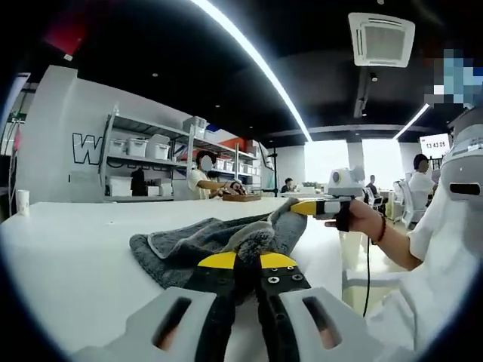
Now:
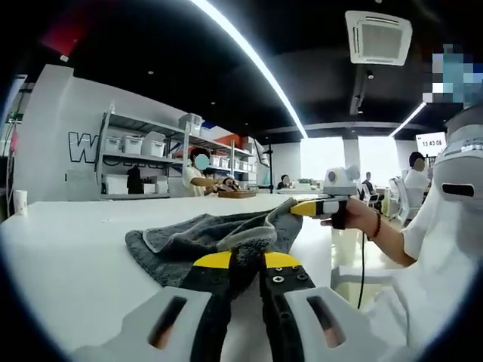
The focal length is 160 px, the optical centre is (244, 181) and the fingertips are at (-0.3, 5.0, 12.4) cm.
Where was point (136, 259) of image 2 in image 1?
[141, 265]
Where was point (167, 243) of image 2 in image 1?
[174, 249]
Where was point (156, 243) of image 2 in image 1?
[162, 248]
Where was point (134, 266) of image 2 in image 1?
[139, 271]
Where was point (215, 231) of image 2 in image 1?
[220, 236]
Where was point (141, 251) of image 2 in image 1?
[146, 256]
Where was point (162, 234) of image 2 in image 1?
[167, 238]
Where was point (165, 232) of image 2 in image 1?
[170, 236]
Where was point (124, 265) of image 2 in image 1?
[128, 269]
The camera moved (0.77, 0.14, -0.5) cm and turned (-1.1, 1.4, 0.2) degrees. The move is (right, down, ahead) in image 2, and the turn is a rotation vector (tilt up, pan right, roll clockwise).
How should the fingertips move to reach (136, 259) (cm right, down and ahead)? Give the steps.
In image 1: (141, 265)
Lens distortion: too large to triangulate
Estimated depth ≈ 19.0 cm
Right of the camera ≈ -17.4 cm
Down from the camera ≈ 12.7 cm
Offset = (right, down, depth) - fingertips = (-17.4, 12.7, 19.0) - (-0.3, 5.0, 12.4) = (-17.1, 7.7, 6.6) cm
Is that point where the fingertips would close? no
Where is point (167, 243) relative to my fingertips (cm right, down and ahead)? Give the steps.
In image 1: (174, 249)
Lens distortion: too large to triangulate
Estimated depth ≈ 21.2 cm
Right of the camera ≈ -11.9 cm
Down from the camera ≈ 9.6 cm
Offset = (right, down, depth) - fingertips = (-11.9, 9.6, 21.2) - (-0.3, 5.0, 12.4) = (-11.6, 4.6, 8.8) cm
Is that point where the fingertips would close? no
